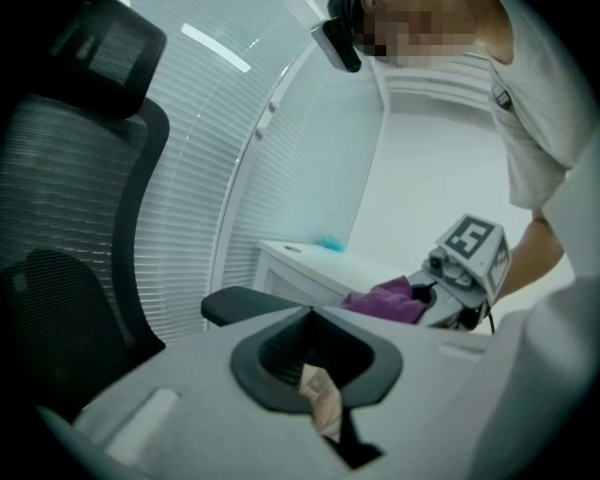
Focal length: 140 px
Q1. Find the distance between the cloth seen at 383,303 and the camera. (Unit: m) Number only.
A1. 0.139

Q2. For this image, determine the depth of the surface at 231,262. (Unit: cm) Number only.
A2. 45.8

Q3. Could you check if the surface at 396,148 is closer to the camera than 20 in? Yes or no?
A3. No

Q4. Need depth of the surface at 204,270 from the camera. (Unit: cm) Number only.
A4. 39.2

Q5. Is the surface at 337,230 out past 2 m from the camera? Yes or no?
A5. No

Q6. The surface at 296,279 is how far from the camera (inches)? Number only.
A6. 15.5

